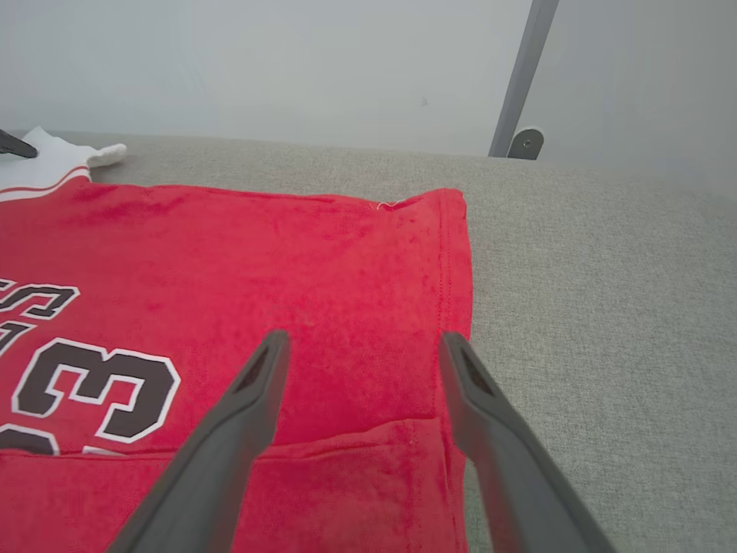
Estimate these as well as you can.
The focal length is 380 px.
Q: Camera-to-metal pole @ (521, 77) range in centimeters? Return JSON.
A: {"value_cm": 46.8}
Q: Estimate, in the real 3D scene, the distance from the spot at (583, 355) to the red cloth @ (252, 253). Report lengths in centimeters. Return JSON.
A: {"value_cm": 20.9}
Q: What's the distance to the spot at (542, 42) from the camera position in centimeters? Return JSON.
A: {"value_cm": 44.7}
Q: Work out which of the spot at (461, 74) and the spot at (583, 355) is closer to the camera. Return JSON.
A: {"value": "spot at (583, 355)"}
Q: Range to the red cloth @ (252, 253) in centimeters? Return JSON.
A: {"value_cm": 24.6}
